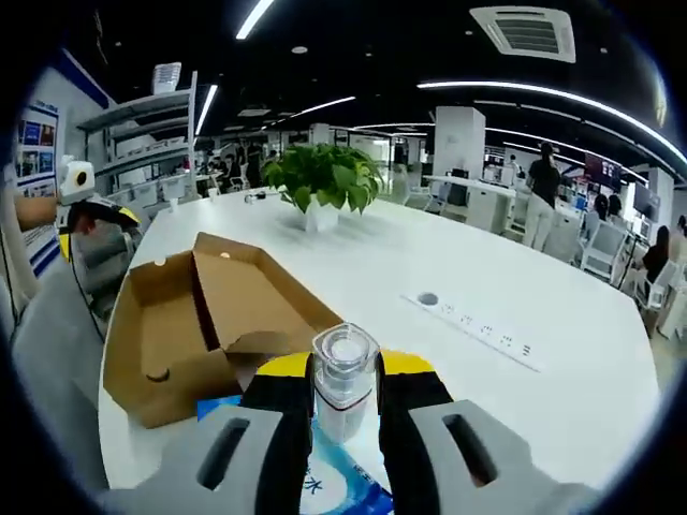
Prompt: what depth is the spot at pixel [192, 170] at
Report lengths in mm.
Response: Approximately 1715 mm.

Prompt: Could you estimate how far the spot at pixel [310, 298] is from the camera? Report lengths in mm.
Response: Approximately 336 mm.

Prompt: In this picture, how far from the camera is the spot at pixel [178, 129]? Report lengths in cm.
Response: Approximately 261.5 cm.

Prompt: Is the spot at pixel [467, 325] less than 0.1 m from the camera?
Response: No.

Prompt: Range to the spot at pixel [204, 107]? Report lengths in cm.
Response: Approximately 369.0 cm.

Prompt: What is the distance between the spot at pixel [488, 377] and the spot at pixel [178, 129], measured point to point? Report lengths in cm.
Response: Approximately 445.5 cm.

